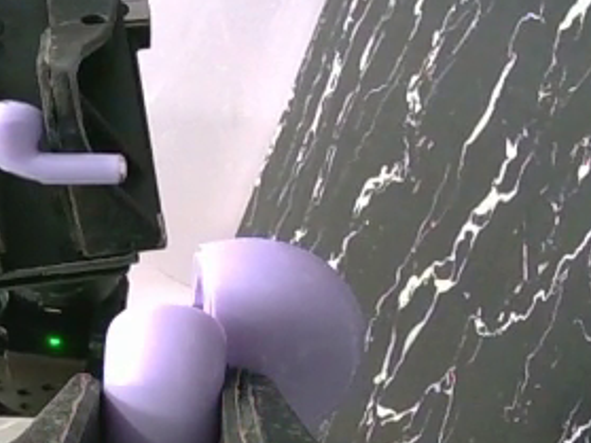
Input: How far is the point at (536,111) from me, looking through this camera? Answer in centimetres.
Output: 39.0 centimetres.
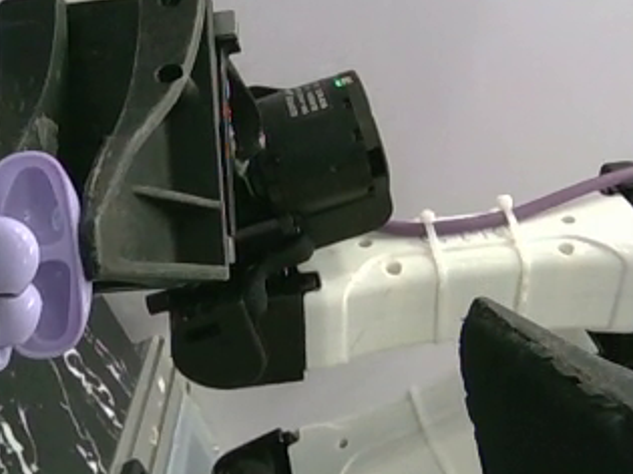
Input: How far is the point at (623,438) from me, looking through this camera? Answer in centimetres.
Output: 9.1 centimetres.
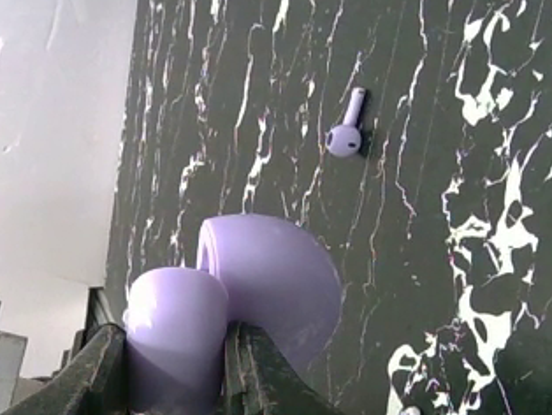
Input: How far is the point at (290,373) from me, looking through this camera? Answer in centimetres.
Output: 11.0 centimetres.
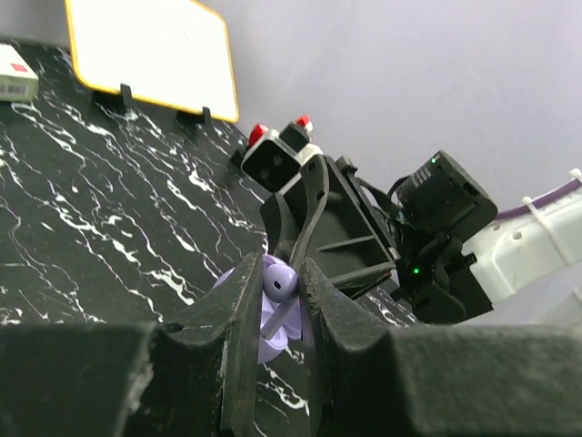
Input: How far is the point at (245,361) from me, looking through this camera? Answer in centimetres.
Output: 9.2 centimetres.
